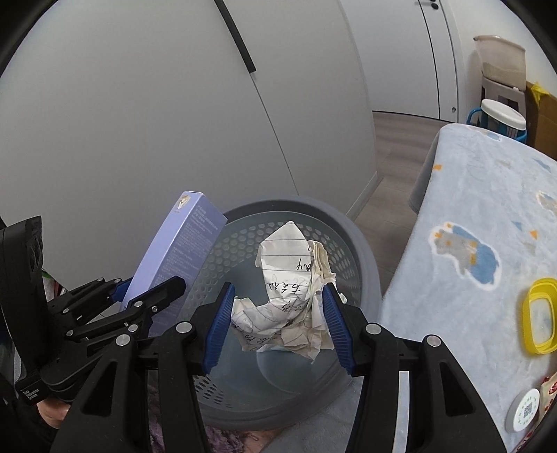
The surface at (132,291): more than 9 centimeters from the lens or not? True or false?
True.

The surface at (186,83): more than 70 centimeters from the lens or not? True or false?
False.

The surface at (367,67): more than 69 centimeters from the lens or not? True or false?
True.

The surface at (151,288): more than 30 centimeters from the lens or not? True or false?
False.

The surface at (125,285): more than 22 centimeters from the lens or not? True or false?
False.

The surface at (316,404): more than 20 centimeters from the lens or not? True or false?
False.

